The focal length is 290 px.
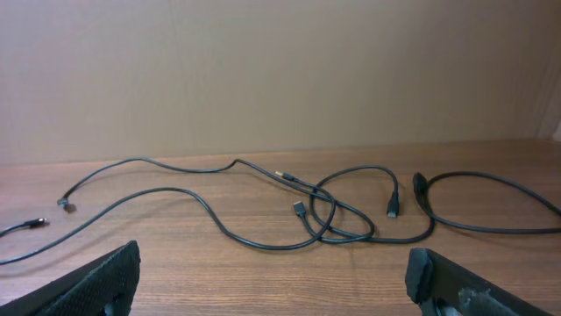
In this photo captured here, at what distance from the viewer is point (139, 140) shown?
2.103 ft

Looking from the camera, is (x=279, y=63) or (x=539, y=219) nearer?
(x=539, y=219)

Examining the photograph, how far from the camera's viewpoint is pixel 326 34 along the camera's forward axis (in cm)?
52.7

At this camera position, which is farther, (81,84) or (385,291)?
(81,84)

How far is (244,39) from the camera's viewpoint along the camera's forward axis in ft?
1.761

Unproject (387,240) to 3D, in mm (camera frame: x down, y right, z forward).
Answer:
(105, 138, 355)

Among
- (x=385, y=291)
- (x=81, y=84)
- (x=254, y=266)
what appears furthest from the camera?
(x=81, y=84)

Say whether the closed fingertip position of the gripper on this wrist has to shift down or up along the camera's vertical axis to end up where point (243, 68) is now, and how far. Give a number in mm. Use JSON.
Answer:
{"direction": "up", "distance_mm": 211}

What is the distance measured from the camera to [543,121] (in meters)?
0.577

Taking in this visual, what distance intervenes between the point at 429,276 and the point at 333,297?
0.766 feet

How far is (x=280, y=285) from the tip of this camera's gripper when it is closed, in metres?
0.239

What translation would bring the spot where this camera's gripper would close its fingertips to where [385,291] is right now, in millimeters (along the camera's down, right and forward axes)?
(104, 111, 198)

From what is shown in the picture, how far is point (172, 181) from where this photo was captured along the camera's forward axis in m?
0.546

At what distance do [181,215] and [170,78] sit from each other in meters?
0.293

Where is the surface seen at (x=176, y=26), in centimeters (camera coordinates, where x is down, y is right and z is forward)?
(-24.6, -19.1, 53.3)

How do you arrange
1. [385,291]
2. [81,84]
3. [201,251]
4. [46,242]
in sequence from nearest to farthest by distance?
[385,291]
[201,251]
[46,242]
[81,84]

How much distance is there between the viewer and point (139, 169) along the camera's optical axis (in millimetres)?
602

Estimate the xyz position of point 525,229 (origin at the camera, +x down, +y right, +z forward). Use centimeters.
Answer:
(9.2, 31.7, 36.0)

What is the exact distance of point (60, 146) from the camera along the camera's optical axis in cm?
65.8

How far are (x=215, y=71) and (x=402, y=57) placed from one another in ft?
1.196

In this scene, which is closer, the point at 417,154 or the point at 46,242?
the point at 46,242

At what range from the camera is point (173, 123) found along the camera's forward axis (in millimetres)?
619

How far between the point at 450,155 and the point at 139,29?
64.7cm

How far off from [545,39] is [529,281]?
0.467 m

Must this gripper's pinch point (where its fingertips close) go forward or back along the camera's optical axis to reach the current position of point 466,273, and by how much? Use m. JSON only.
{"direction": "back", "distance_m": 0.021}

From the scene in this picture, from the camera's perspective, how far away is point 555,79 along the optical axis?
542 millimetres

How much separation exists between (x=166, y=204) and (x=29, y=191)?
1.015 ft
